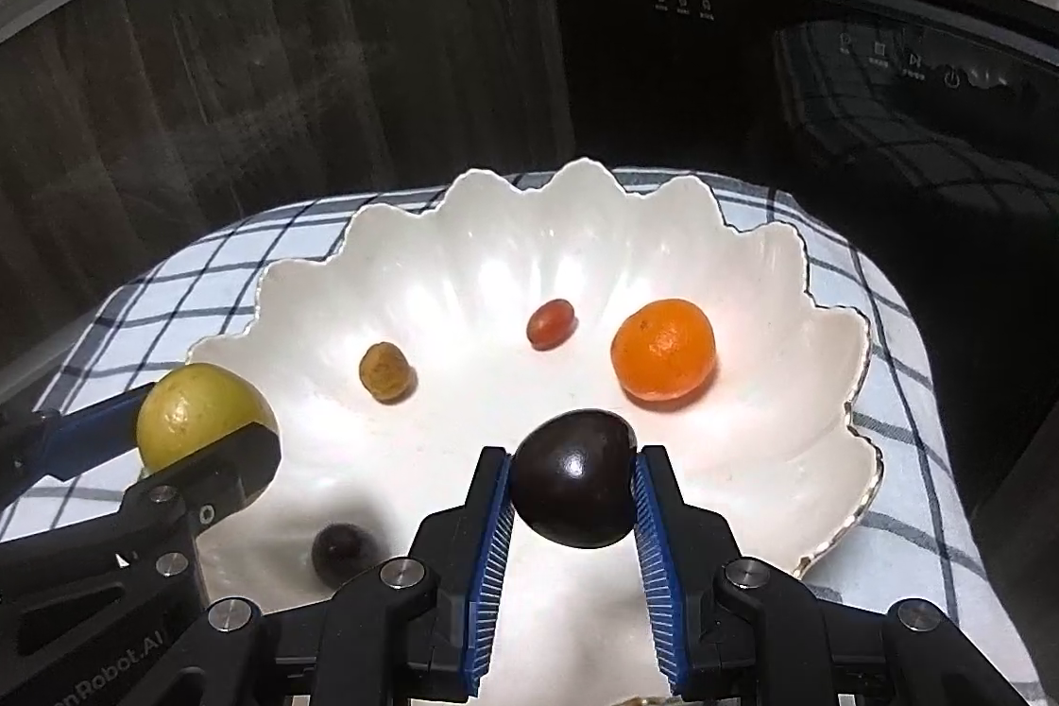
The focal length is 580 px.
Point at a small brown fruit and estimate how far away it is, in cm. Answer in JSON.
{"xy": [384, 370], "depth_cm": 27.0}
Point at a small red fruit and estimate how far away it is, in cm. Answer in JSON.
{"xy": [550, 321], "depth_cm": 29.1}
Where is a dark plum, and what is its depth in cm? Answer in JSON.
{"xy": [578, 475], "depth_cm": 11.0}
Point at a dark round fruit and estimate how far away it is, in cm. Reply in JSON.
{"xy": [343, 549], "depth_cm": 19.3}
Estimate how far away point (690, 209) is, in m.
0.279
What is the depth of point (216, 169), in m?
0.510
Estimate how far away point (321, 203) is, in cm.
46.7
